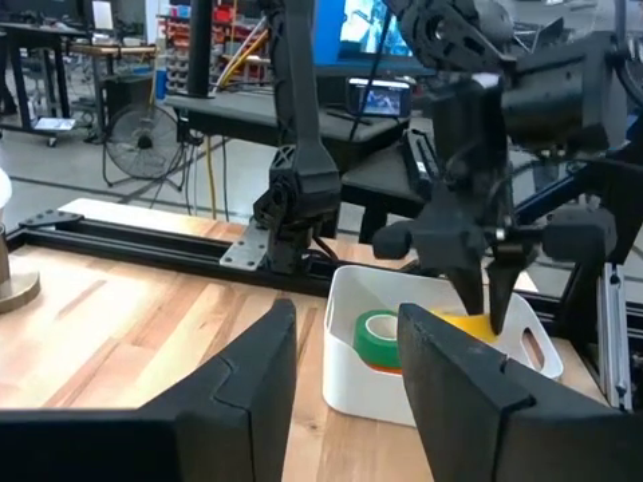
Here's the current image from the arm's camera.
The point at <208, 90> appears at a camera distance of 1.006 metres.
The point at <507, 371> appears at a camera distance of 0.070 metres.
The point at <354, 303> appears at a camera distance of 0.455 metres.
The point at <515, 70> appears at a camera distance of 0.320 metres.
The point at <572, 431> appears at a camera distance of 0.046 metres.
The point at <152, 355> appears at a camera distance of 0.421 metres.
